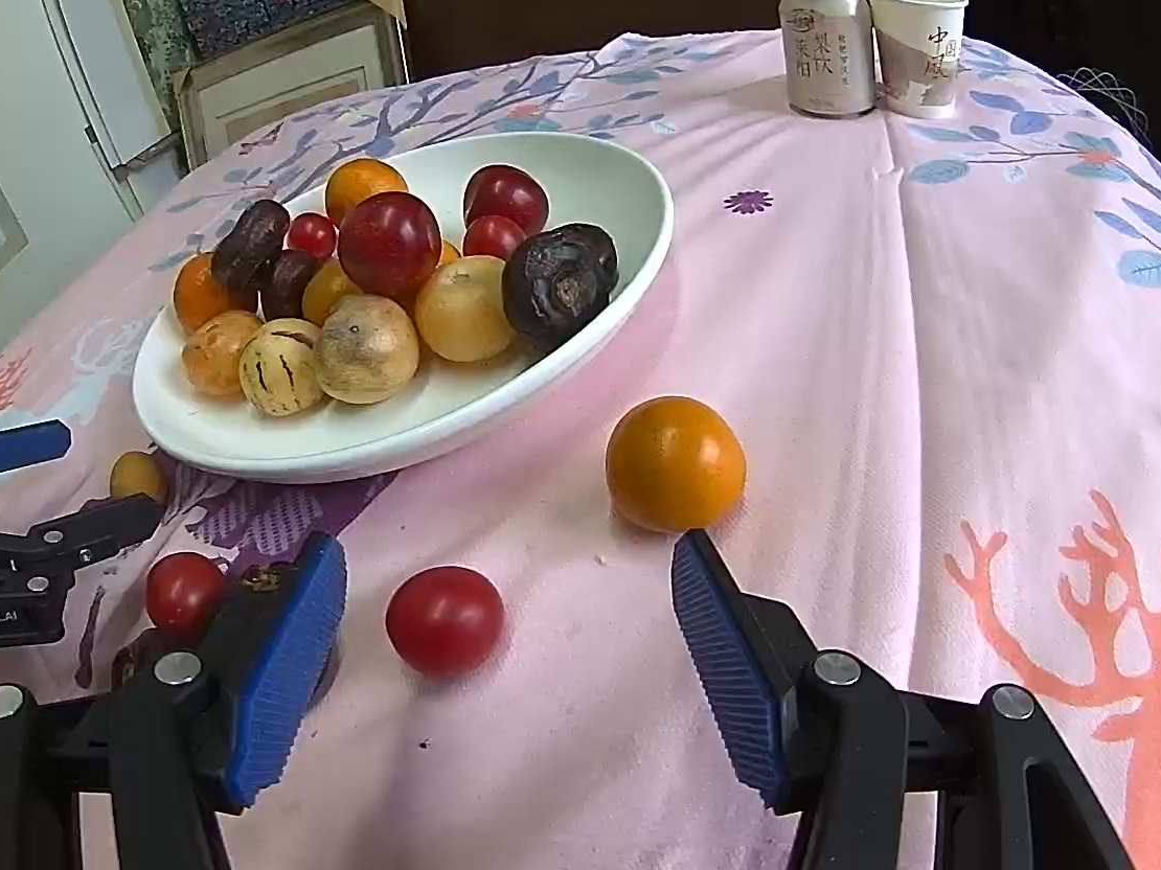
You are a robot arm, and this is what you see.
**Is the claim 'the paper cup is not on the right side of the photo' correct?**
no

**From the camera's view, would pushing the paper cup on its left side make it slide toward the dark wrinkled fruit at (254, 243)?**
no

**To bring the camera into contact with one of the paper cup or the red tomato at (446, 616), which needs more travel?**
the paper cup

**After swapping the positions of the red tomato at (446, 616) and the dark wrinkled fruit at (254, 243) in an editor, which side of the red tomato at (446, 616) is the dark wrinkled fruit at (254, 243) on, right or left?**
right

**Would a line sliding down from the top of the photo reach the dark wrinkled fruit at (254, 243) before the paper cup?**
no

**With only the camera's flash lighting them and equally reflective surfaces, which should I tell someone will look dimmer, the paper cup or the red tomato at (446, 616)?**
the paper cup

